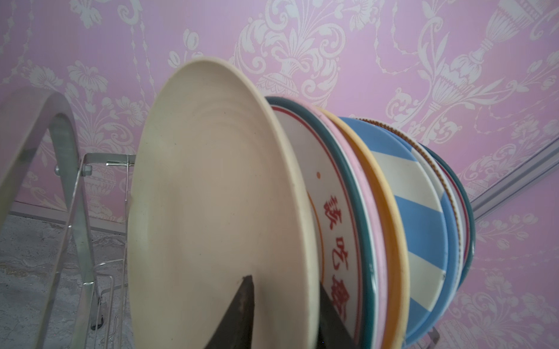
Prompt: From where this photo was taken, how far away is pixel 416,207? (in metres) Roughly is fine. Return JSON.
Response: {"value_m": 0.15}

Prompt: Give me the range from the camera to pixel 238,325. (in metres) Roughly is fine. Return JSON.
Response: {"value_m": 0.07}

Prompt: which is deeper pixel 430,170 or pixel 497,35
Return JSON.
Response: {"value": "pixel 497,35"}

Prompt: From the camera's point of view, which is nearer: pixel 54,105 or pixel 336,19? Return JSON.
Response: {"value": "pixel 54,105"}

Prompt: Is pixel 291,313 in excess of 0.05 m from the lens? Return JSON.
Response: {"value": true}

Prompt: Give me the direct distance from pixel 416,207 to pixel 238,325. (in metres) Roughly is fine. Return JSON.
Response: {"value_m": 0.15}

